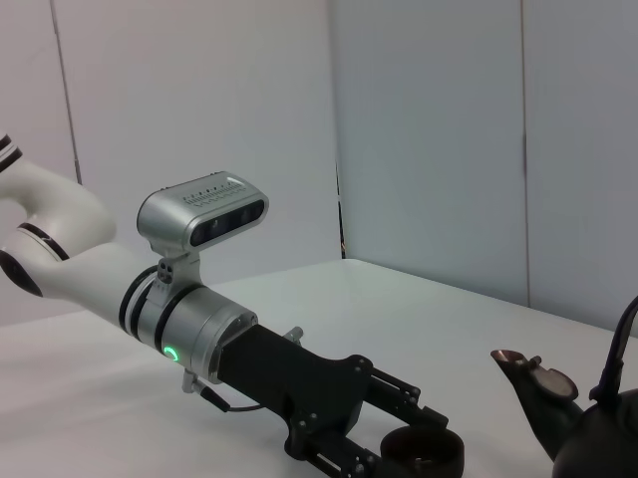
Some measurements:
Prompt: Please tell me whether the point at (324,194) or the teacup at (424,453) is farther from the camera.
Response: The point at (324,194).

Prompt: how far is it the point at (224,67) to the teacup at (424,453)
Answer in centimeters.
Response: I'd say 67.3 cm.

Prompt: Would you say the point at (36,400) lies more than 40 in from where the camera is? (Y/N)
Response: N

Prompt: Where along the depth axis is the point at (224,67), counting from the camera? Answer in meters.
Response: 0.890 m.

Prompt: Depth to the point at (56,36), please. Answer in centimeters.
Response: Depth: 77.1 cm.

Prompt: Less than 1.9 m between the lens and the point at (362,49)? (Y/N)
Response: Y

